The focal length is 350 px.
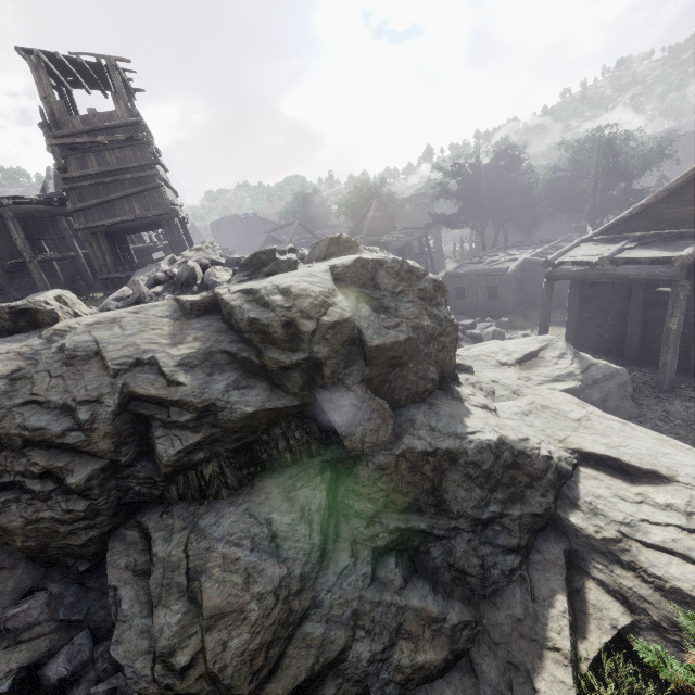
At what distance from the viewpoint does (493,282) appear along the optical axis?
2262 cm

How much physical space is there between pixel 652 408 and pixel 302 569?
12472 mm

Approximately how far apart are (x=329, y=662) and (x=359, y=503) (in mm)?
2250

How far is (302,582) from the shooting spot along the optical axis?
17.4 feet

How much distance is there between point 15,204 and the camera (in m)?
17.0

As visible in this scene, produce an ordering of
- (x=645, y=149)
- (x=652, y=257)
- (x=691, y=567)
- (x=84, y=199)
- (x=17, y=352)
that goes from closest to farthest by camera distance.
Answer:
(x=691, y=567) < (x=17, y=352) < (x=652, y=257) < (x=84, y=199) < (x=645, y=149)

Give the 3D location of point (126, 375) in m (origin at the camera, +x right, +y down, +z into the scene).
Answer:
(-3.99, 0.50, 6.28)

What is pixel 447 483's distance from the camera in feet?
21.7

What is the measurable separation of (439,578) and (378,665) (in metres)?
1.72

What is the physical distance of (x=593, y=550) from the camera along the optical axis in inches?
251

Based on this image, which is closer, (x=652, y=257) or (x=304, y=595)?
(x=304, y=595)

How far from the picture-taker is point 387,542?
6.25 metres

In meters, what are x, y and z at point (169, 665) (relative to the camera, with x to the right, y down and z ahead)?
(-2.28, 4.08, 4.46)

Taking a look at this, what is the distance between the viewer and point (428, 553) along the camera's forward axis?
641 centimetres

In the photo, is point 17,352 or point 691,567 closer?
point 691,567

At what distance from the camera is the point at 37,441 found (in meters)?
6.09

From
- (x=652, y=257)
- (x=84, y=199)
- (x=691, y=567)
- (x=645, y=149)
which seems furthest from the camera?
(x=645, y=149)

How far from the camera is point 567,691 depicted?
4785 mm

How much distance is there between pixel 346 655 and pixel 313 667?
53 centimetres

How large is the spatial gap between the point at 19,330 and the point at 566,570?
39.7 ft

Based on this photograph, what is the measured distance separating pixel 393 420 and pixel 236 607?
3.86 meters

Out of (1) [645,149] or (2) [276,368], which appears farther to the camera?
(1) [645,149]

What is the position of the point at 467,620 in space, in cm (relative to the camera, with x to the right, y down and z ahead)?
(193, 439, 558)
